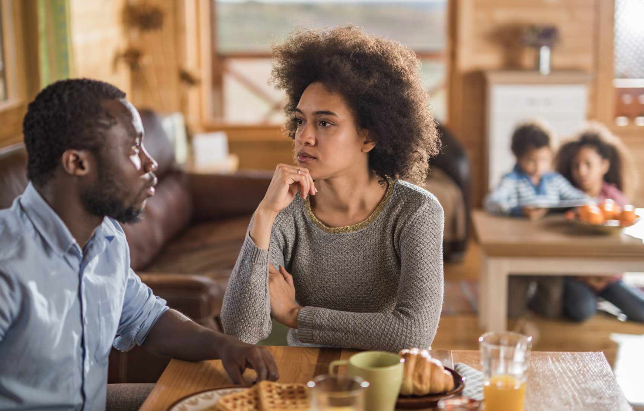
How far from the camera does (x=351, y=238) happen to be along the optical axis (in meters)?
1.73

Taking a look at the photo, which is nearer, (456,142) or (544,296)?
(544,296)

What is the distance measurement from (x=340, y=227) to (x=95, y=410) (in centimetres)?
65

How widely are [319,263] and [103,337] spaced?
1.80ft

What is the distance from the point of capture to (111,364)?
2388 mm

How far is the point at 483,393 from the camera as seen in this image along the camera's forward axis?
1228 millimetres

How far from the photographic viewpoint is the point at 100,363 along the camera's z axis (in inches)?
53.8

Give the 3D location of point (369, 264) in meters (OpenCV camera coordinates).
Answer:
(0.10, 0.13, 1.72)

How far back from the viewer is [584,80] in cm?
549

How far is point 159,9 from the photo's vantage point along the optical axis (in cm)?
564

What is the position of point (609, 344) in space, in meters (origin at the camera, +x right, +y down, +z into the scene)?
(1.18, 0.57, 3.31)

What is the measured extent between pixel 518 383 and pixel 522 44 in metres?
4.83

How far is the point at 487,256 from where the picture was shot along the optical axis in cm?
311

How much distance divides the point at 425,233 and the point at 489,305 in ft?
5.31

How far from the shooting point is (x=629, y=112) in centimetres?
582

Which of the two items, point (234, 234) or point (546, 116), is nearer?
point (234, 234)

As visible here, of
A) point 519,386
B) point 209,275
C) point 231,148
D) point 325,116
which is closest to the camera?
point 519,386

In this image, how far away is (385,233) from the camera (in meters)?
1.71

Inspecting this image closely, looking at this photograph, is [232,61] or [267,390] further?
[232,61]

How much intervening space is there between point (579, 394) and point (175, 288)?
142cm

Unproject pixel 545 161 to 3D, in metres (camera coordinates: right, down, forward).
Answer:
(1.04, -0.21, 3.74)

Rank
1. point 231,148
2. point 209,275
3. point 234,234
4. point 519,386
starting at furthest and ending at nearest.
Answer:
point 231,148 → point 234,234 → point 209,275 → point 519,386

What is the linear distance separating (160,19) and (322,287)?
4.28 meters
